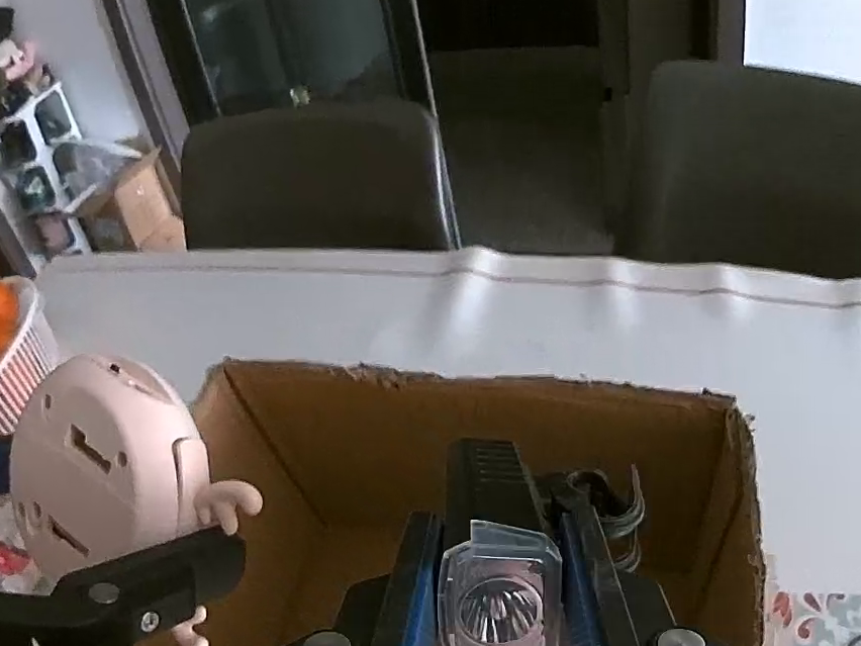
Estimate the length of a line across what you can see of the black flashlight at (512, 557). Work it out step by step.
Actual size ≈ 2.0 cm
Endpoints: (442, 557), (560, 557)
Size in pixels = 560 − 442 = 118 px
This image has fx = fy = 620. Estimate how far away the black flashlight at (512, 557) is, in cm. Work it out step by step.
Depth = focal length × actual size / size in pixels = 620 × 2.0 / 118 = 10.5 cm
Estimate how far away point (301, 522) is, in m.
0.347
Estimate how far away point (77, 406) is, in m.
0.133
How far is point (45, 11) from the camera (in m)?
1.230
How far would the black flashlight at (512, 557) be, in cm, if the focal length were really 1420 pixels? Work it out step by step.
Depth = focal length × actual size / size in pixels = 1420 × 2.0 / 118 = 24.1 cm
